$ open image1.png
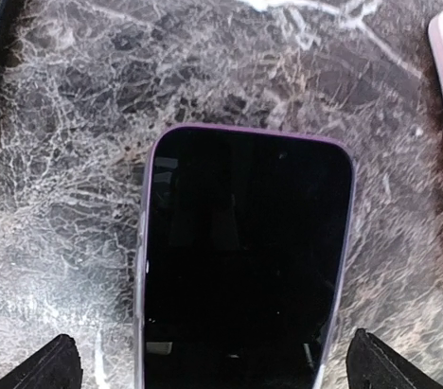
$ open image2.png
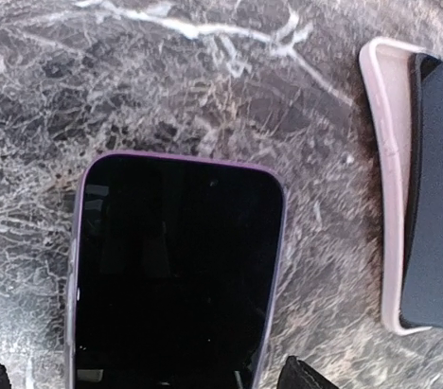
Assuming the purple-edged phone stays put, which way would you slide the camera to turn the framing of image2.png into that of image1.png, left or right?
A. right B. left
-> B
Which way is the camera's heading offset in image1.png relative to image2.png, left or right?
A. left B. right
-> A
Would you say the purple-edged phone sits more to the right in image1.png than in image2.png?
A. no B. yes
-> B
